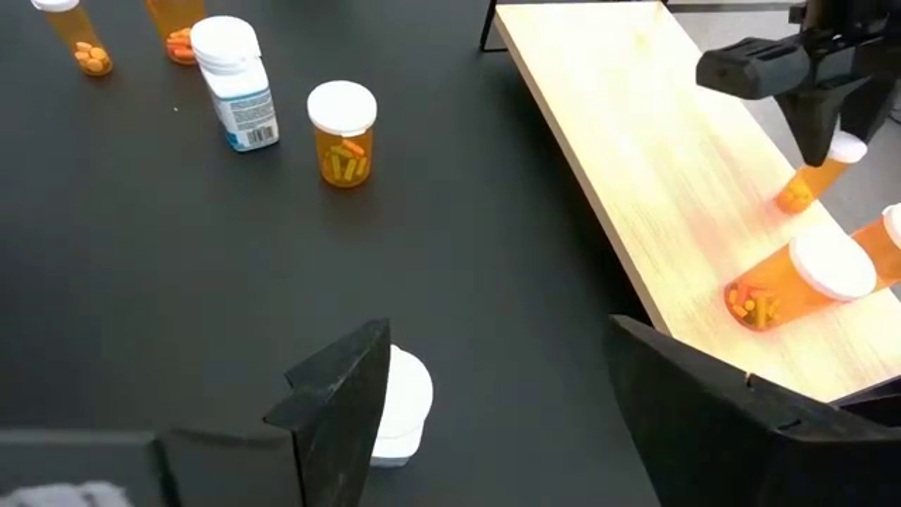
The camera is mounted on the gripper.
Question: If a vertical line is drawn on the image halfway between the white cap seen at (342, 107) and the white-capped orange pill bottle seen at (818, 273), is the white-capped orange pill bottle seen at (818, 273) to its right or left?
Answer: right

Question: From the camera's view, the space between the white cap seen at (342, 107) and the white-capped orange pill bottle seen at (818, 273) lies on which side of the white-capped orange pill bottle seen at (818, 273), left or right?
Answer: left

Question: Rejecting the object shown higher in the frame, which of the white-capped orange pill bottle seen at (818, 273) or the white cap seen at (342, 107) would be chosen?
Answer: the white-capped orange pill bottle

Question: Right or left: which direction should I push the white bottle seen at (223, 35) to widen its gap from the photo's centre line?
Answer: left

Question: Is the white bottle seen at (223, 35) closer to the image's right edge than to its left edge?
Answer: no

Question: Which of the white bottle seen at (223, 35) or the white-capped orange pill bottle seen at (818, 273) would a wiper moving upward from the image's bottom border reach sooner?
Answer: the white-capped orange pill bottle

